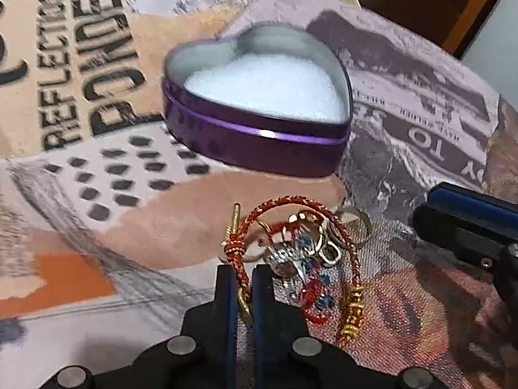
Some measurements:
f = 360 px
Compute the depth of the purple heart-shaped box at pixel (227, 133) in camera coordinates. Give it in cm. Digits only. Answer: 16.4
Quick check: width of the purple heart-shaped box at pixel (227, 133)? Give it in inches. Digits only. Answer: 3.7
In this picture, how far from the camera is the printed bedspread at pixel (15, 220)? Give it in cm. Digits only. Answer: 12.3
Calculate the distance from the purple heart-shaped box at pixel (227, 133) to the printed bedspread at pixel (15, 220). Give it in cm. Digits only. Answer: 10.2
